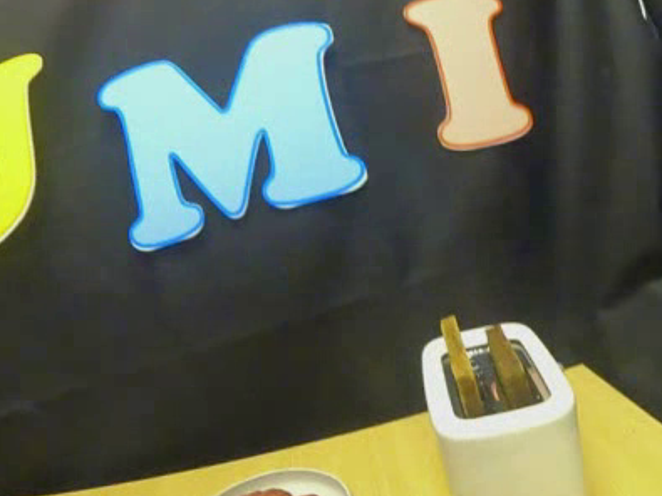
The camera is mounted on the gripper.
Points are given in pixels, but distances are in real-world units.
Operator: Estimate the distance that separates the point at (x=267, y=253) and the point at (x=568, y=158).
Robot: Approximately 526 mm.
Operator: What is the distance between the camera and the point at (x=267, y=253)?
Robot: Approximately 792 mm.
Operator: What depth does the camera see the point at (x=212, y=491) at?
Robot: Approximately 641 mm.
